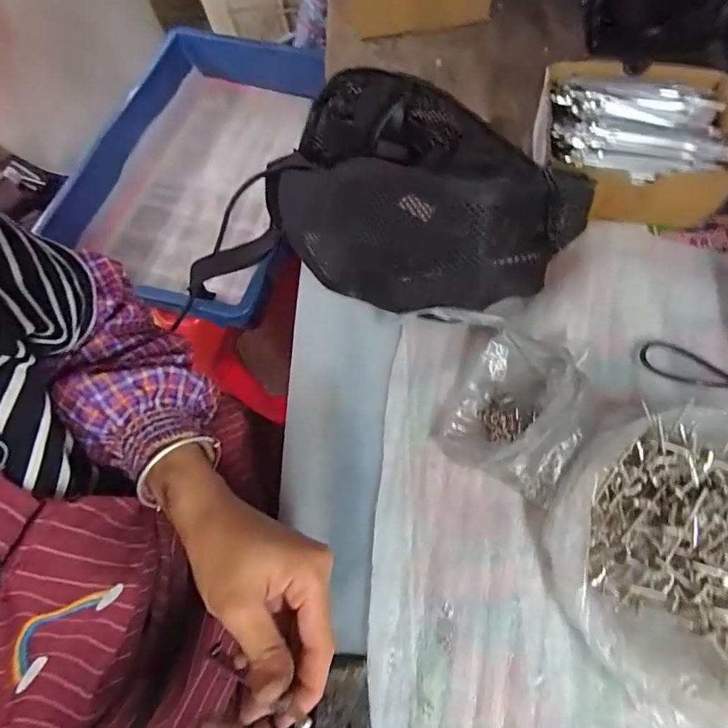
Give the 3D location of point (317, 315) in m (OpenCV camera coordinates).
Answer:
(-0.037, -0.042, 0.406)

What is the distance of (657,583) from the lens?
0.302 meters

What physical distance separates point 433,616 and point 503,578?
54 millimetres

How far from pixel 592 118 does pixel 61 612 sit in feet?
1.613

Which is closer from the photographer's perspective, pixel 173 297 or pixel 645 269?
pixel 645 269

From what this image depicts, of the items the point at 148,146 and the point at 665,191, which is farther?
the point at 148,146

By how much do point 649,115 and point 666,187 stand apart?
6.8 cm

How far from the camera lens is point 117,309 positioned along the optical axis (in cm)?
35.6

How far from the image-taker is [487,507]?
0.338 m

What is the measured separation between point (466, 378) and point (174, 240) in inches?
18.47

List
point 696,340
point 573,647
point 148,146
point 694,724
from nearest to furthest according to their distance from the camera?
1. point 694,724
2. point 573,647
3. point 696,340
4. point 148,146

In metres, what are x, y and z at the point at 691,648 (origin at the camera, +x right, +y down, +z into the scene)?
(0.209, 0.181, 0.284)

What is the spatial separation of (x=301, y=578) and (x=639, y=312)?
0.323 meters

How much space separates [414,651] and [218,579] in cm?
14.9

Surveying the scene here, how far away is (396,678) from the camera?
1.014 ft

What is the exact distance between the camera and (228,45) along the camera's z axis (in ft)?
2.285

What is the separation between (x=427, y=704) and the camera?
30.1 cm

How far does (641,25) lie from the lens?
1.541 ft

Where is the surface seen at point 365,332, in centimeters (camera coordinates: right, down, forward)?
(0.3, -2.7, 39.8)

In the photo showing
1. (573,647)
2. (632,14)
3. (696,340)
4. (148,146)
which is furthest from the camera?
(148,146)

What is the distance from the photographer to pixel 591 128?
1.201ft

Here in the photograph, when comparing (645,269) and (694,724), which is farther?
(645,269)

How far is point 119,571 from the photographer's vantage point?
294mm
